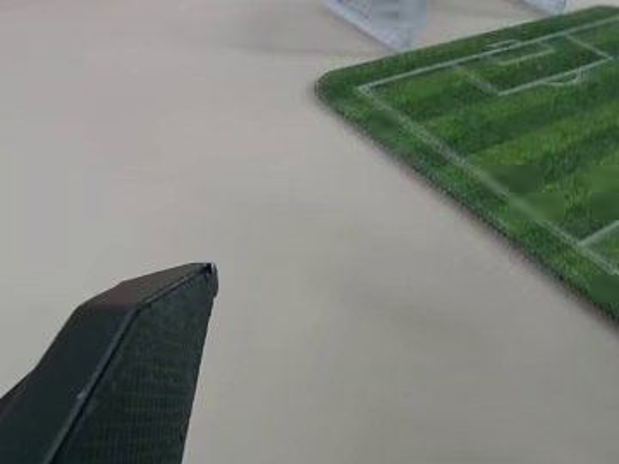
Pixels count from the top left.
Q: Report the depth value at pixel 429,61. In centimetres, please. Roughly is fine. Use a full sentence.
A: The range from the camera to pixel 429,61 is 27 cm.
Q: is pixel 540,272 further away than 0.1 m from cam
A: yes
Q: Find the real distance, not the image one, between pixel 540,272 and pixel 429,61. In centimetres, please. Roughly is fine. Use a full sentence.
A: In the real scene, pixel 540,272 and pixel 429,61 are separated by 12 cm, point to point.
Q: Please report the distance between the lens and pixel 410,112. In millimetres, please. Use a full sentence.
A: Relative to the camera, pixel 410,112 sits at a depth of 236 mm.
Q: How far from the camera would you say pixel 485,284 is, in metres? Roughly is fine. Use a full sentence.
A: The range from the camera to pixel 485,284 is 0.17 m.
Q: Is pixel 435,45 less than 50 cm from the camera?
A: yes
